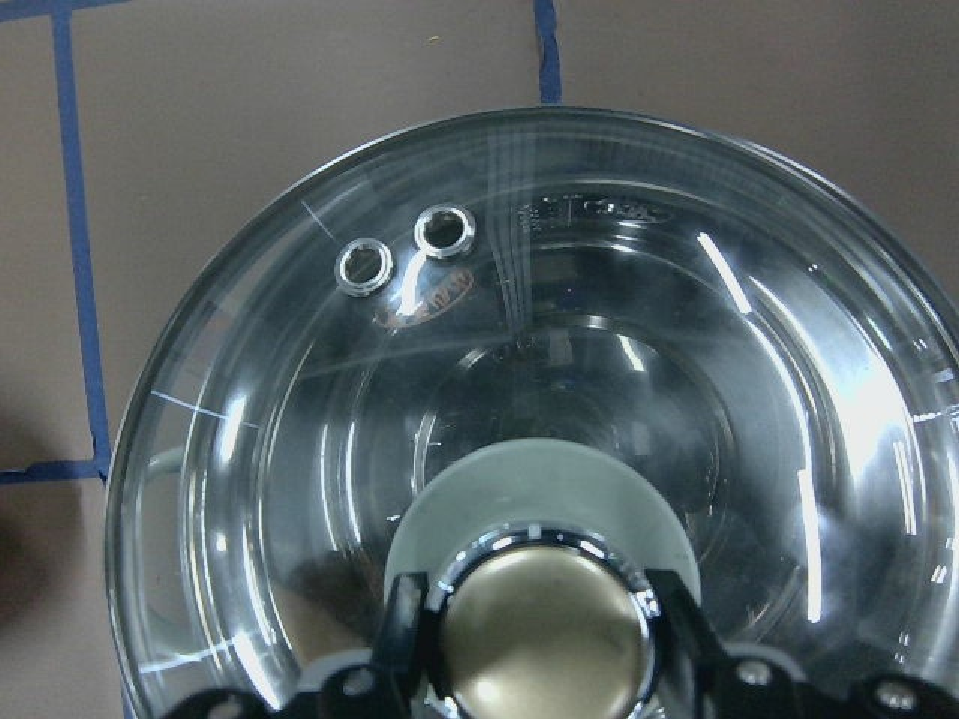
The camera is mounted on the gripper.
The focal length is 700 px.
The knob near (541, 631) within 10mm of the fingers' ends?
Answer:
no
